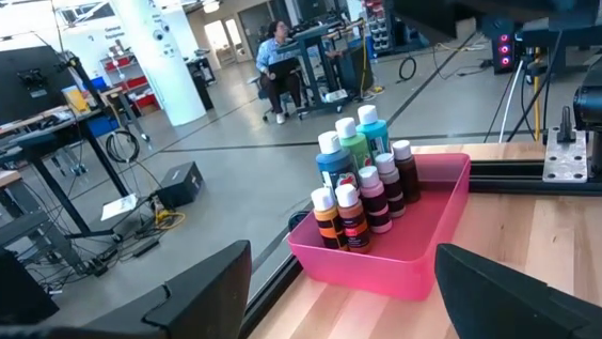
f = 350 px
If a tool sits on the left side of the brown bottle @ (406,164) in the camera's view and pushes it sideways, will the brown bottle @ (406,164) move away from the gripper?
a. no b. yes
b
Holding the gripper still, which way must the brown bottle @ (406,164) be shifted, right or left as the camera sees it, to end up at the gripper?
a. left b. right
a
